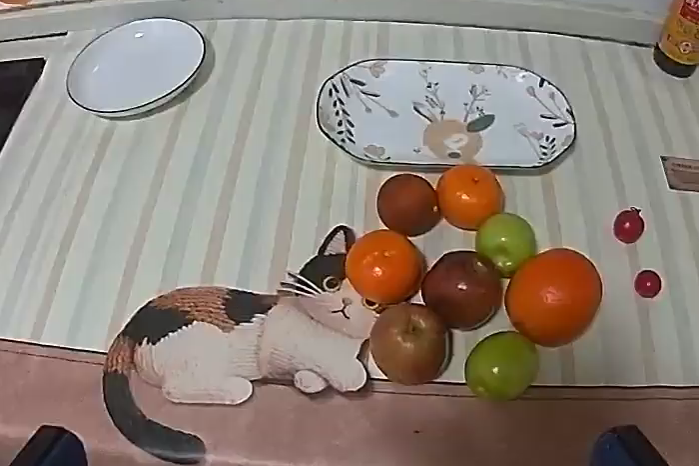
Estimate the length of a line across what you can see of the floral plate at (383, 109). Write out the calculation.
Real span ≈ 27.9 cm
Edge pixels: (315, 108), (574, 122)
Span in the image = sqrt((574 - 315)^2 + (122 - 108)^2) = 259 px
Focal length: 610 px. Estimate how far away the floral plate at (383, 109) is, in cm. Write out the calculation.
Depth = focal length * real span / span in the image = 610 * 27.9 / 259 = 65.7 cm
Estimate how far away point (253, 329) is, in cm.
52.6
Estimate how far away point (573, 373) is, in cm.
49.1
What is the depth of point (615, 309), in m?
0.522
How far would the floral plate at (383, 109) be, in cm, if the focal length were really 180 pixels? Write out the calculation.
Depth = focal length * real span / span in the image = 180 * 27.9 / 259 = 19.4 cm
